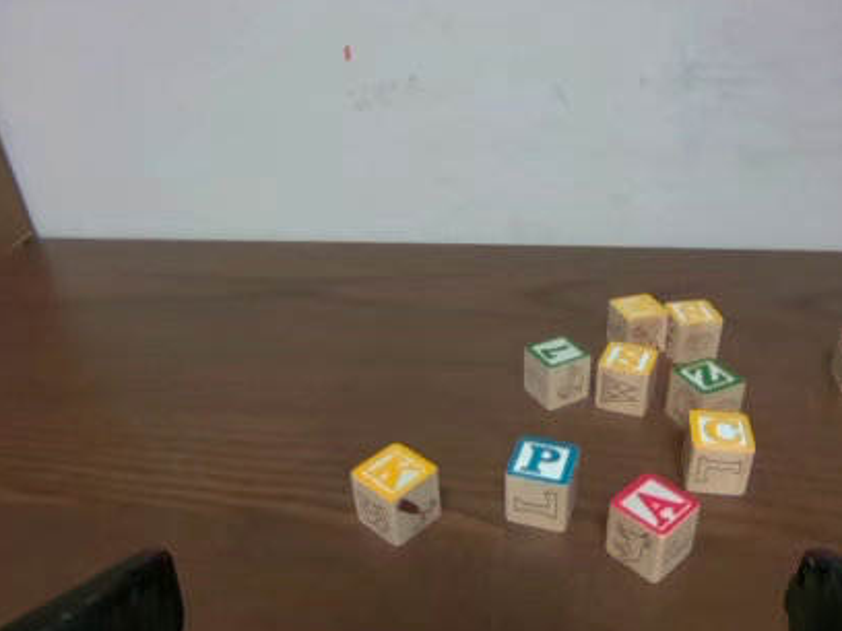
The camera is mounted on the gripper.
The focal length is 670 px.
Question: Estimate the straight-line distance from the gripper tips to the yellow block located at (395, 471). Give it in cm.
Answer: About 22.3cm straight-line.

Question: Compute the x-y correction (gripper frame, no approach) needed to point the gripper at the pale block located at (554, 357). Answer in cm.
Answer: In the gripper frame, pointing the fingers straight at the pale block located at (554, 357) calls for a shift of 4.4cm to the right and 10.5cm down.

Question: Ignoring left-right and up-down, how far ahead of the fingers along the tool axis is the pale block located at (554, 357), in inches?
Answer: 11.1in or so.

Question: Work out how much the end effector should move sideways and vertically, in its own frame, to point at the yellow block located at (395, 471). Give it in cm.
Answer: The gripper should go 3.9cm to the left and 11.6cm down.

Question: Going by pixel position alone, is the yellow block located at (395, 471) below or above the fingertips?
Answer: In the photo, the yellow block located at (395, 471) is above the fingertips.

